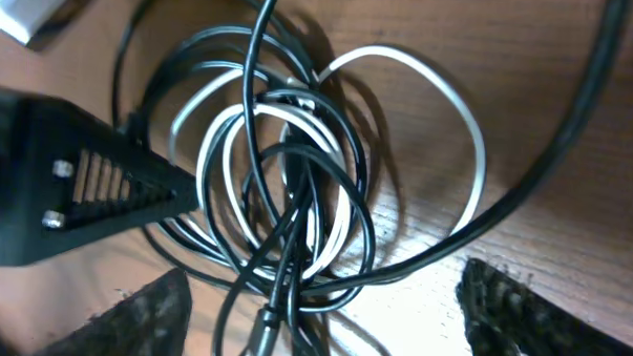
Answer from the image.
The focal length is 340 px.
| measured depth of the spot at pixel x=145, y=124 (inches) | 6.5 |
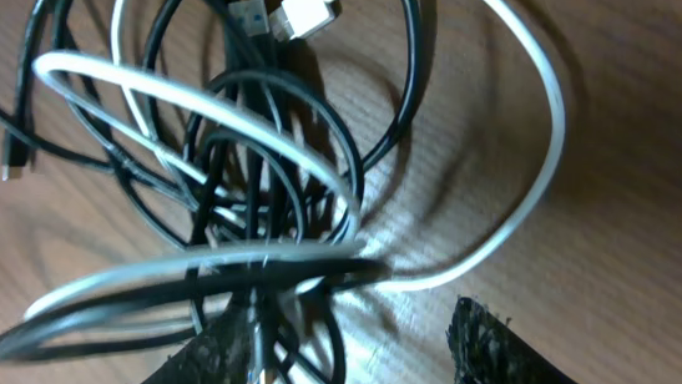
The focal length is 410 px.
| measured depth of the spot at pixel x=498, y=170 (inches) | 5.0 |
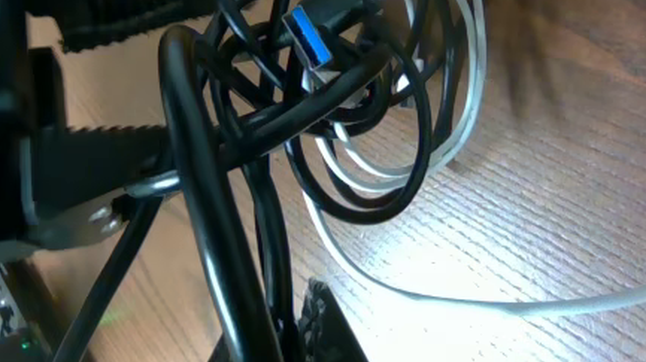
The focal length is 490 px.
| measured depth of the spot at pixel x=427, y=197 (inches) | 9.0 |
